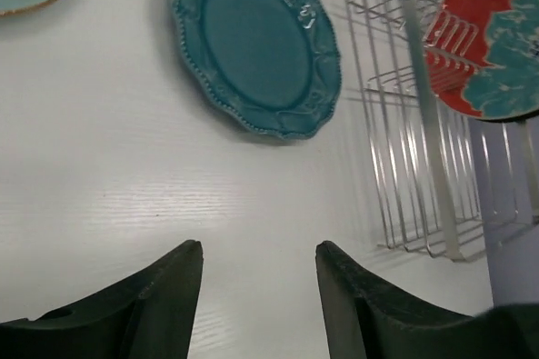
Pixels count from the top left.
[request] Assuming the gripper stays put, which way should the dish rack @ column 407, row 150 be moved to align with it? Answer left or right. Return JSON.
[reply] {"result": "left"}
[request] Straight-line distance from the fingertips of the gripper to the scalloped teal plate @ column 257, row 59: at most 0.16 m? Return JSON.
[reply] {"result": false}
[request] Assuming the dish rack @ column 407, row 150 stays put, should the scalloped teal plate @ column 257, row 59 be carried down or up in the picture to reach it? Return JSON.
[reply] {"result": "down"}
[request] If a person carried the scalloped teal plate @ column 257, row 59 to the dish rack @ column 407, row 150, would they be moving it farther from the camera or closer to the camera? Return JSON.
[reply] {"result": "farther"}
